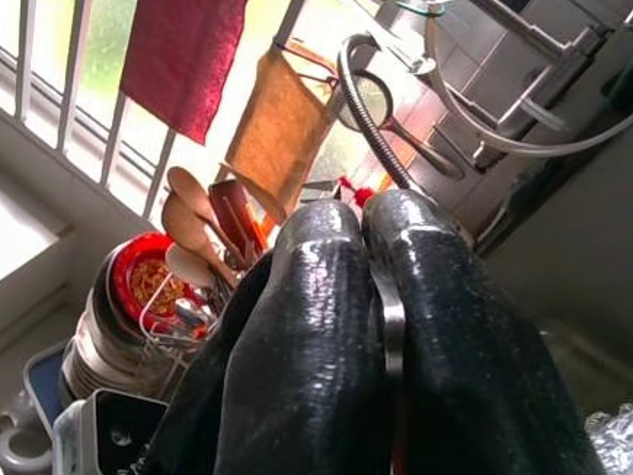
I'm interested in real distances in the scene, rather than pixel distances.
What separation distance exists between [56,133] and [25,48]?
143 mm

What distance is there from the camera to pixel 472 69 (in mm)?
612

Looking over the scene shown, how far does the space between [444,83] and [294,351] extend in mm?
566

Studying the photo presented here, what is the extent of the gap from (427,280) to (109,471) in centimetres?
18.6

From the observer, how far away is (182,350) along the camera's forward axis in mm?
795

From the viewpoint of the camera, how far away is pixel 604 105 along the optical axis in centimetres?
51.9

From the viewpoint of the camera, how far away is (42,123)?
0.999m

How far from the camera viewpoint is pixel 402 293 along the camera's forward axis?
0.223ft

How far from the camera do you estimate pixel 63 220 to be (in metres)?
1.048

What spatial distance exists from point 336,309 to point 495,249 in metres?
0.602

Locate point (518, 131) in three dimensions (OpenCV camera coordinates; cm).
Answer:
(19.7, -10.3, 56.0)

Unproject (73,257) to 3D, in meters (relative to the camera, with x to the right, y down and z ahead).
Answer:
(-0.472, 0.037, 1.110)

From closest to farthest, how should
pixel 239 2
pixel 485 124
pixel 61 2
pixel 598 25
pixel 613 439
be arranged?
pixel 613 439, pixel 598 25, pixel 485 124, pixel 239 2, pixel 61 2

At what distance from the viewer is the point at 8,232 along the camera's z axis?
100.2 cm

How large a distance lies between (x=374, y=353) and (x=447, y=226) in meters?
0.025

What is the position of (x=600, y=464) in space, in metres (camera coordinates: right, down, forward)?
(0.032, 0.025, 0.064)

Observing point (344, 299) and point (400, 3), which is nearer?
point (344, 299)

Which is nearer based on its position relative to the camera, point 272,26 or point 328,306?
point 328,306

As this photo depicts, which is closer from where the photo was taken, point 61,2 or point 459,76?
point 459,76

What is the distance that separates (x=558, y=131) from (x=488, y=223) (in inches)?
6.10

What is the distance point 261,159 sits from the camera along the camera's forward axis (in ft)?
2.683

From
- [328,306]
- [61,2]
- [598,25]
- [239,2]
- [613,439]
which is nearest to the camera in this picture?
[328,306]

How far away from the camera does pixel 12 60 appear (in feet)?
3.326
